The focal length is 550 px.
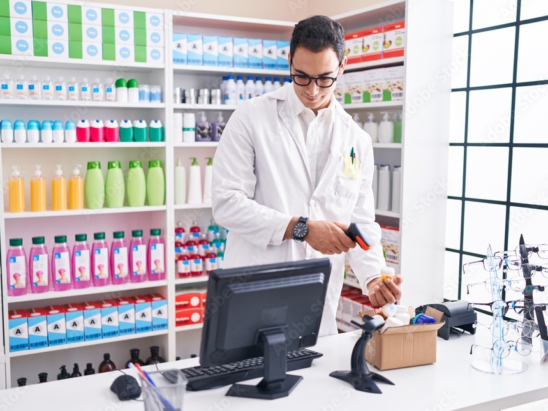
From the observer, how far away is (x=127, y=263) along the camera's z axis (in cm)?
347

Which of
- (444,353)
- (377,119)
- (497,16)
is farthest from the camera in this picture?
(377,119)

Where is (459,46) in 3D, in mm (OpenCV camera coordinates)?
(1094, -939, 3280)

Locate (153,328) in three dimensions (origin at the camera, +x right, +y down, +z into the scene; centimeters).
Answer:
(-78, 80, 355)

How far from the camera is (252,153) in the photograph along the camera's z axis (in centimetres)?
213

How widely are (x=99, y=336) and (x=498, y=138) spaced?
103 inches

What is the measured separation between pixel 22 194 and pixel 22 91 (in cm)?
59

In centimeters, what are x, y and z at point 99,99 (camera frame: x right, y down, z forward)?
(-106, -64, 331)

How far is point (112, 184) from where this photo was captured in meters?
3.35

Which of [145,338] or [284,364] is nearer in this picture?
[284,364]

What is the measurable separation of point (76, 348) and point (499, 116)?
300cm

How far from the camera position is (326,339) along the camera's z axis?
2037 mm

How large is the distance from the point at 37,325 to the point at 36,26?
1715mm

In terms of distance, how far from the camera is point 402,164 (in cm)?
313

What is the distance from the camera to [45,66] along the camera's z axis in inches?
131

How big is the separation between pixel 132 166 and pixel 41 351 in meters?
1.23

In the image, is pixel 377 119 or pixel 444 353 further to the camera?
pixel 377 119

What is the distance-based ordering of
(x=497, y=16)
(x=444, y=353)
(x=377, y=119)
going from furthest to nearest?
(x=377, y=119), (x=497, y=16), (x=444, y=353)

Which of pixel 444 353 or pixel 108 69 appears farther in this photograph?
pixel 108 69

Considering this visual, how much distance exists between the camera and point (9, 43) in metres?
2.99

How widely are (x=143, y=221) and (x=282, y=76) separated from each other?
1.45m

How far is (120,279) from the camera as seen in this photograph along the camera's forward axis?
3433mm

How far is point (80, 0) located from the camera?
3313 millimetres
